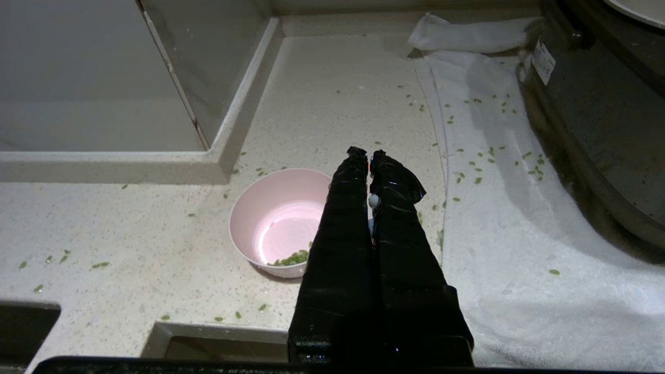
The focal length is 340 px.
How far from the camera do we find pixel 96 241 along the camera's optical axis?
388mm

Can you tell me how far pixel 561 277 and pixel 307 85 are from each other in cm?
44.8

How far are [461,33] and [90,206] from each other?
0.630m

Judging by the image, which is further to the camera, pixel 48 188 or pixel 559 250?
pixel 48 188

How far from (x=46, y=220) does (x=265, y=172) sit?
0.272m

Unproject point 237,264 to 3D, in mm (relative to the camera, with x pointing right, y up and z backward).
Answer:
(-103, -75, -359)

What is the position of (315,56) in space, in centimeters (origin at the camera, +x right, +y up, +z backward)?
(-3.6, 25.8, -63.8)

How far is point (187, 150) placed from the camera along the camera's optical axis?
412 mm

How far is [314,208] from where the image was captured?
0.394 metres

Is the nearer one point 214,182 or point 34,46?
point 34,46

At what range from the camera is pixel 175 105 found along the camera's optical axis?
0.365m

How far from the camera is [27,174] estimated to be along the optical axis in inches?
17.60

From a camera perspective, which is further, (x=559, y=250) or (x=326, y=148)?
(x=326, y=148)

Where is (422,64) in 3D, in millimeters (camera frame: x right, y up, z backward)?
(153, 225, -591)

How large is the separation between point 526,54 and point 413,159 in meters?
0.316

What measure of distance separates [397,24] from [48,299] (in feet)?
2.252

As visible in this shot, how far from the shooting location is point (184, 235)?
387mm

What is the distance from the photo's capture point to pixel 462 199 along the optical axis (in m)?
0.392

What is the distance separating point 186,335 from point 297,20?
0.608 metres

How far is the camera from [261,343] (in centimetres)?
33.2

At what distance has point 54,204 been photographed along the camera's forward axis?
1.408 ft
